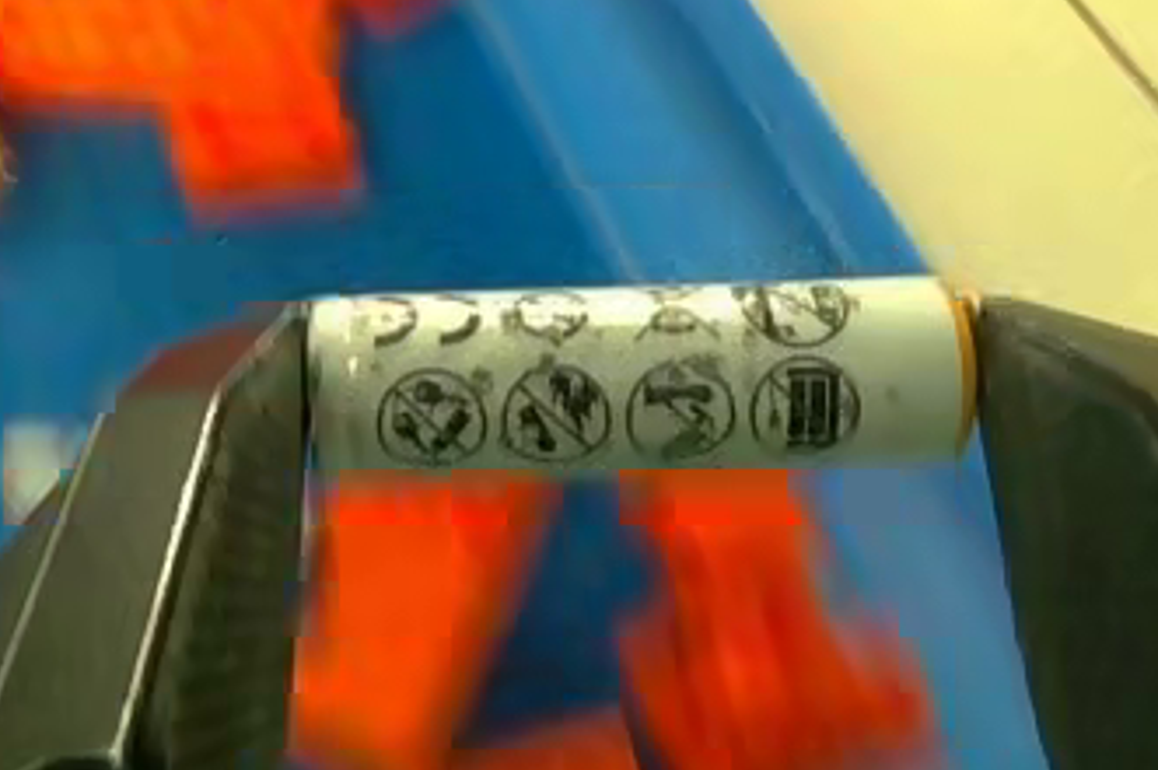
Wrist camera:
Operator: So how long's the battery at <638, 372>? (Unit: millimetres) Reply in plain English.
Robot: At full length, the battery at <638, 372> measures close to 46 millimetres.
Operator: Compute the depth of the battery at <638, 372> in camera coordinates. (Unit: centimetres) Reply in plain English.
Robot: The estimated depth of the battery at <638, 372> from the camera is 9.8 centimetres.
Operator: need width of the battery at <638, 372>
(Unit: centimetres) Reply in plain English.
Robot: The battery at <638, 372> is approximately 1.3 centimetres in width.
